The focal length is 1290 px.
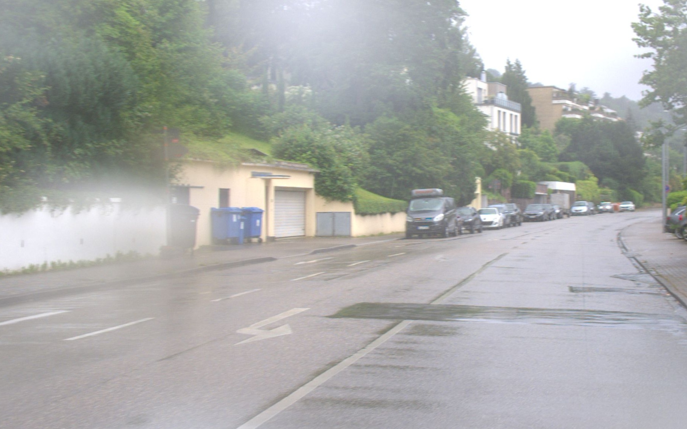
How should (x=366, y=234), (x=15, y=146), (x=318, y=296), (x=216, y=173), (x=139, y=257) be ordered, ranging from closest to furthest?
(x=318, y=296) < (x=15, y=146) < (x=139, y=257) < (x=216, y=173) < (x=366, y=234)

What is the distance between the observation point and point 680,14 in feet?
94.7

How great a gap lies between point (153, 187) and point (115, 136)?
10.9ft

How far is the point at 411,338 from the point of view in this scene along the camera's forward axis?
14333mm

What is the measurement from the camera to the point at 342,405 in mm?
9433

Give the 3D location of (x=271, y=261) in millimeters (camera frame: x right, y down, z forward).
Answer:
(-2038, 1303, 36355)

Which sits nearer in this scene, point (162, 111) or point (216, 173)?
point (162, 111)

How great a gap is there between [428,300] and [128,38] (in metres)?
19.5

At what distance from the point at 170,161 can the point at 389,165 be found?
3784cm

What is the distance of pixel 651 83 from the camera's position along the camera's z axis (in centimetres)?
2915

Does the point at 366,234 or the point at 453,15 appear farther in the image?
the point at 453,15

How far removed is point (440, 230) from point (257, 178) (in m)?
13.2

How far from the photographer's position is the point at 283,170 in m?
52.3

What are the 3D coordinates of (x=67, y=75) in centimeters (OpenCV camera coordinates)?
(-611, -306, 2854)

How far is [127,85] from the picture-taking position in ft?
103

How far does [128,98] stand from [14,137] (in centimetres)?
636

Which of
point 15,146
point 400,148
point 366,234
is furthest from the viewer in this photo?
point 400,148

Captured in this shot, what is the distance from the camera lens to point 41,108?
2797cm

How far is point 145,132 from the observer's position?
33209 mm

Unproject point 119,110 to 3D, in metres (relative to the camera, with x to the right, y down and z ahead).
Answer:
(-5.48, -2.53, 31.54)

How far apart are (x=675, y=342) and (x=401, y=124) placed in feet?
191

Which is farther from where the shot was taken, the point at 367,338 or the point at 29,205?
the point at 29,205

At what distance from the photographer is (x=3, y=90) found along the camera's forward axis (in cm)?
2597
